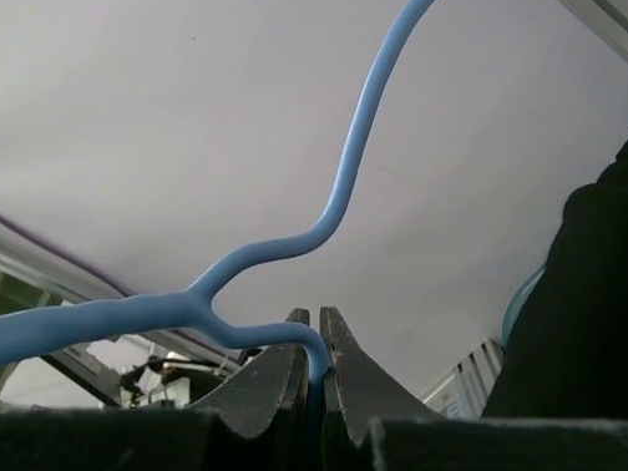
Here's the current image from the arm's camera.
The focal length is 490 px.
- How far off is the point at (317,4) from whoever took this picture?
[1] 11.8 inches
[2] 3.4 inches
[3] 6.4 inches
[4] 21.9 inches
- [4]
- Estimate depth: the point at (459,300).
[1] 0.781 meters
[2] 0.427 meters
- [1]
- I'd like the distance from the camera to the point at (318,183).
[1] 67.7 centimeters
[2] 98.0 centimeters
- [1]
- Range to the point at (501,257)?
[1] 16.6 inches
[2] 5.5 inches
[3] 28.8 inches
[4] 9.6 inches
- [3]
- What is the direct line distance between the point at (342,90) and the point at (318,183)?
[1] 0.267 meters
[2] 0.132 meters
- [2]
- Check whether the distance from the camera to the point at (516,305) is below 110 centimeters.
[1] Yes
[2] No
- [1]
